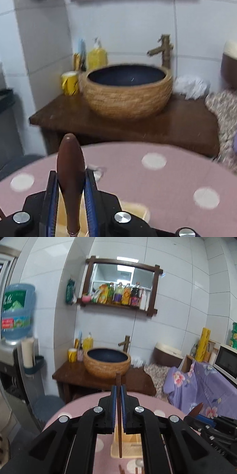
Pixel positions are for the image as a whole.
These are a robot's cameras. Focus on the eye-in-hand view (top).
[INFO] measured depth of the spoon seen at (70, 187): 107mm
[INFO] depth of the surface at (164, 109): 887mm
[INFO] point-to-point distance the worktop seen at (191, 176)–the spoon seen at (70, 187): 499mm
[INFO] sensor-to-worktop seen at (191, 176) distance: 536mm
